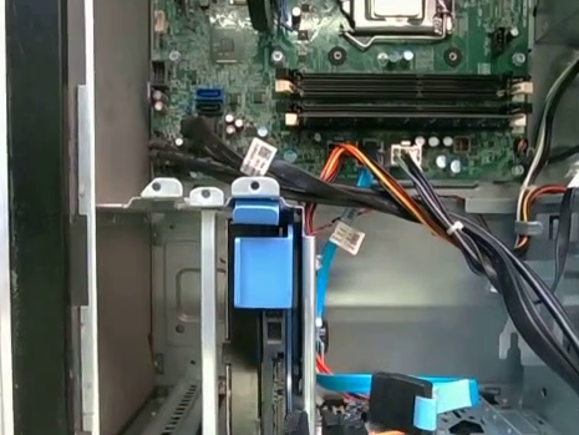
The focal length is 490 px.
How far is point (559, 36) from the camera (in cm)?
31.9
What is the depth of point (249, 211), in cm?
17.6
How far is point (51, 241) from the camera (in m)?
0.164
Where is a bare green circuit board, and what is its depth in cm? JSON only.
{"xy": [204, 40], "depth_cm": 31.7}
